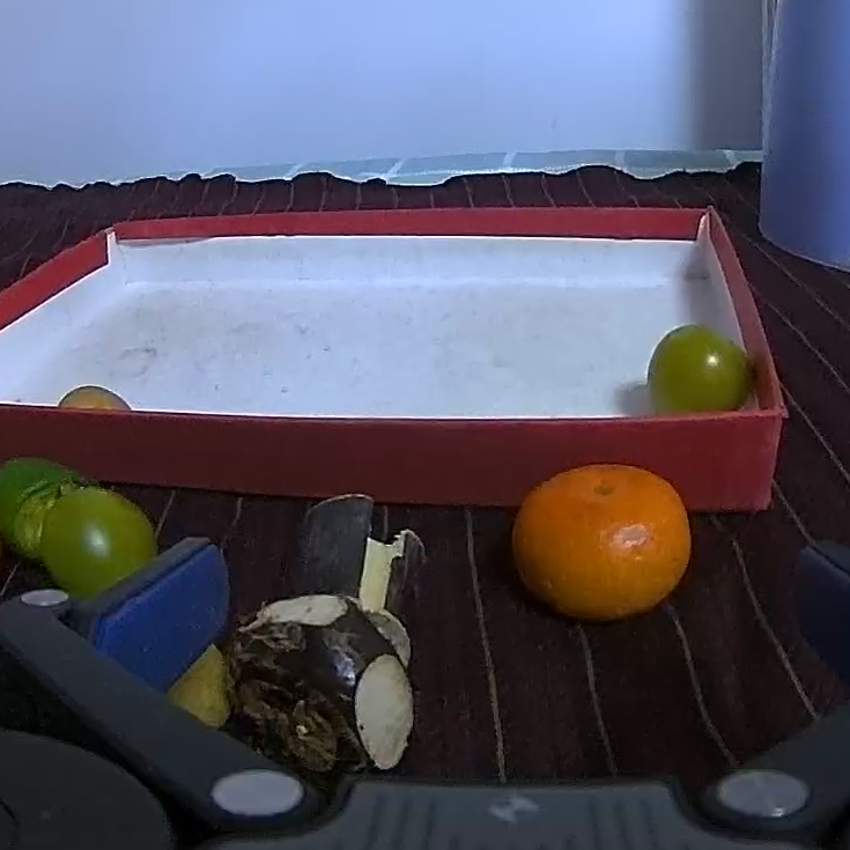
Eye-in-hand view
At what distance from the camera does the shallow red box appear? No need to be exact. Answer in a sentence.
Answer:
The estimated depth of the shallow red box from the camera is 342mm.
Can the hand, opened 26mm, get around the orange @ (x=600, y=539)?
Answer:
Nope
